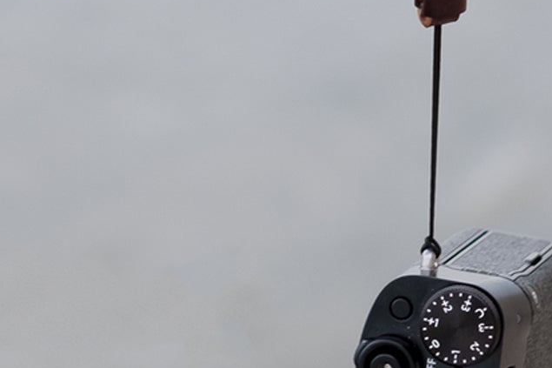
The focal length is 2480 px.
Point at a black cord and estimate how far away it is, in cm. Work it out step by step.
Location: (434, 138)
Endpoints: (430, 249), (439, 23)
Span in pixels = √((439 − 430)² + (249 − 23)²) = 226 px
Real span ≈ 4.6 cm
Distance = focal length × real span / span in pixels = 2480 × 4.6 / 226 = 50.5 cm
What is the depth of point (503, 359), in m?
0.508
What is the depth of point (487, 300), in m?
0.504
